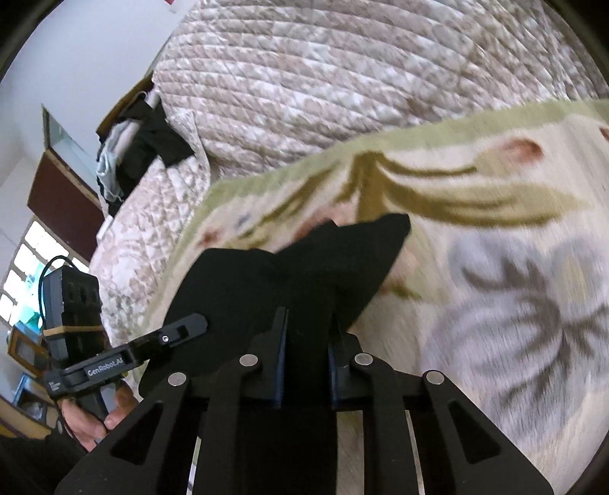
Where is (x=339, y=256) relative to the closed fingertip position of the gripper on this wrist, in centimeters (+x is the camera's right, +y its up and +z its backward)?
(2.4, 3.6, -3.1)

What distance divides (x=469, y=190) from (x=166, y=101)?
678mm

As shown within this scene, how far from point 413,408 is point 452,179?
221mm

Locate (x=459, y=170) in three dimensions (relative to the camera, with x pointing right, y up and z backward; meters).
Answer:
(0.168, 0.091, -0.197)

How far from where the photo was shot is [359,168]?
0.904 ft

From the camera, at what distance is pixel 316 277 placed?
155 millimetres

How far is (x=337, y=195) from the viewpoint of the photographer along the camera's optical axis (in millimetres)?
266

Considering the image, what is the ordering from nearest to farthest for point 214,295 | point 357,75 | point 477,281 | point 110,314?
point 477,281 < point 214,295 < point 357,75 < point 110,314

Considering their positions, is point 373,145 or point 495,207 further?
point 373,145

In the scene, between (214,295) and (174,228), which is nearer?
(214,295)

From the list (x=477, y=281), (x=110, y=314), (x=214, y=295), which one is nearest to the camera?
(x=477, y=281)

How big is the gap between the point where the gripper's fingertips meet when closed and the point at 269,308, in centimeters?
5.5

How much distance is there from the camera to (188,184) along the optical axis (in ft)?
1.63

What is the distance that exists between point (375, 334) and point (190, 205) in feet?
1.63

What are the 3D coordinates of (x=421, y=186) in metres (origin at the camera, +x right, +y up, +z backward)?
(0.125, 0.072, -0.217)

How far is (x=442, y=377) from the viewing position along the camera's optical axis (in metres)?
0.07

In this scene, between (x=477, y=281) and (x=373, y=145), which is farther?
(x=373, y=145)

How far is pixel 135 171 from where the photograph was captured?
47.6 centimetres

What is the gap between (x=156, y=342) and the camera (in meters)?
0.14

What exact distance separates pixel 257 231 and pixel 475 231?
27.8 cm

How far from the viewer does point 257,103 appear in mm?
378

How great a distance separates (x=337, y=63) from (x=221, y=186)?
364 millimetres

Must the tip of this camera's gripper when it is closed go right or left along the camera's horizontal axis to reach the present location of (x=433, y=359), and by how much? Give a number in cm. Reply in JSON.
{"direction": "right", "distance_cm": 8.4}

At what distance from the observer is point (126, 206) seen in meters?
0.42

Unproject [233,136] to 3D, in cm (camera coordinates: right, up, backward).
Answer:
(-15.0, 25.7, -44.2)

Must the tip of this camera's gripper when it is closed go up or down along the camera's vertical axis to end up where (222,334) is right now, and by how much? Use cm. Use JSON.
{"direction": "down", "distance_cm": 2.7}
